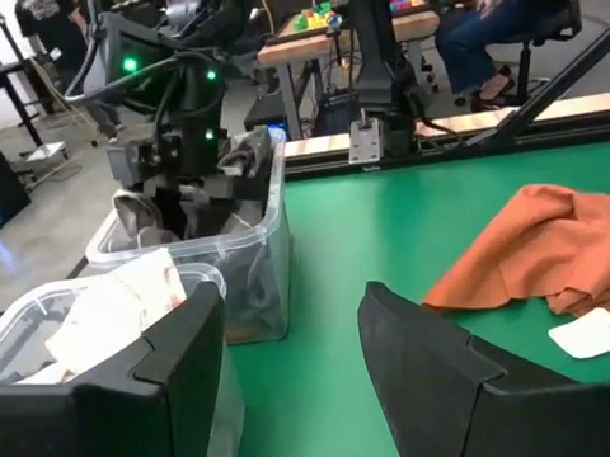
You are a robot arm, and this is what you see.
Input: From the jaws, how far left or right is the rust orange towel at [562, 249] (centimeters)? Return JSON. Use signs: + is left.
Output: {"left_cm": -28.6}
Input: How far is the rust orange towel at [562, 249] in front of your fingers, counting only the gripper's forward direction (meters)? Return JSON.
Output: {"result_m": 0.265}
